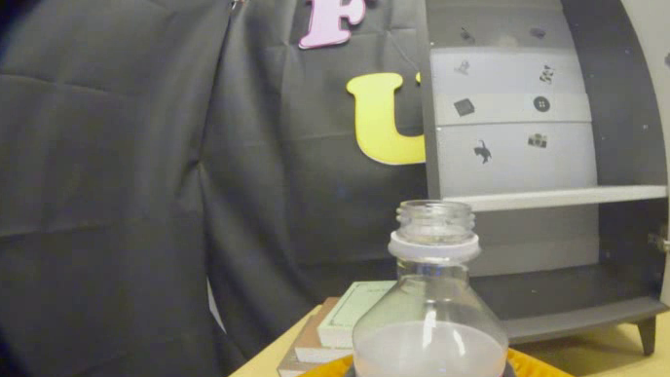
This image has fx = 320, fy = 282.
Next, the distance between the surface at (390, 76) and the bottle at (430, 370).

Roughly 93.9 centimetres in a straight line.

am i right that the bottle at (430, 370) is further from camera than the surface at (534, 180)
Yes or no?

no

Which is nearer to us in this shot, the surface at (294, 114) or the surface at (461, 282)?

The surface at (461, 282), by the look of it.

Does the surface at (242, 23) sit beyond the 200 centimetres mark from the camera? Yes or no?

no

How far away does the surface at (516, 303) sit from the point where this was shot?

Roughly 42.2 centimetres.

What's the range from the camera to the surface at (217, 324)?

Around 96.4 centimetres.

Measure how far the surface at (516, 303) and the surface at (217, 324) are from each other.

It comes to 97.1 centimetres.

